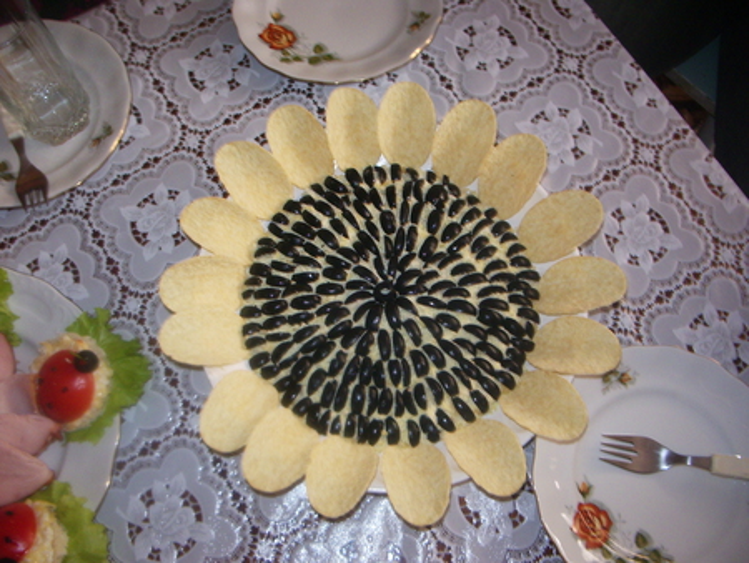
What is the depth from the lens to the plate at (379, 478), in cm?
56.0
